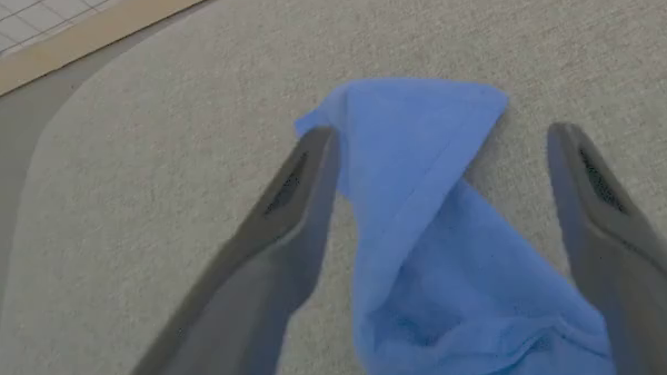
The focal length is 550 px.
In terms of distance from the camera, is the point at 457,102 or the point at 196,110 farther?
the point at 196,110

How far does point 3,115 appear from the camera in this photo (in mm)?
1090

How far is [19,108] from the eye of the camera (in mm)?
1077

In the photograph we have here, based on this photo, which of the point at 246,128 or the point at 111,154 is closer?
the point at 246,128

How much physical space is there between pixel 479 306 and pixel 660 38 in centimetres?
12.4

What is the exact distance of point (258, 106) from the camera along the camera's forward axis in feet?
0.946

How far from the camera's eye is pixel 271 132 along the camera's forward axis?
27.6 centimetres

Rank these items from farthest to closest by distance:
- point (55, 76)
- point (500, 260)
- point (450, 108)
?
point (55, 76) → point (450, 108) → point (500, 260)

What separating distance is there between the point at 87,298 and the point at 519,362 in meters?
0.219

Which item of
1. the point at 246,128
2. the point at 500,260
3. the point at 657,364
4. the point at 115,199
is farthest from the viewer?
the point at 115,199

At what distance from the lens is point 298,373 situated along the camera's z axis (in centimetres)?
22.2

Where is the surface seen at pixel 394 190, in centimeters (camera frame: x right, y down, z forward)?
(2.1, 0.1, 19.4)

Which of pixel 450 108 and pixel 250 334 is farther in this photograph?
pixel 450 108

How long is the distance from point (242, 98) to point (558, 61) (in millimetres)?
165

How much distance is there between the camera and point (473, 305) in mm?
183

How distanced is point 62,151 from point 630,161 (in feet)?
1.089

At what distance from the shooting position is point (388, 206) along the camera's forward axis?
192mm

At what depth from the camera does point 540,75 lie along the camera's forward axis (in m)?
0.211

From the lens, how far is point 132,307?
280 millimetres

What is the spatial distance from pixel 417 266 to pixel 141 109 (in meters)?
0.219

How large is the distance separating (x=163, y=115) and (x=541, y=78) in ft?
0.706

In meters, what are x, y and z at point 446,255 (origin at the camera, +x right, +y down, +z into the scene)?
(0.039, 0.024, 0.192)

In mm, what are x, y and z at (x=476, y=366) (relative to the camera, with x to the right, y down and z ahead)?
(45, 56, 174)
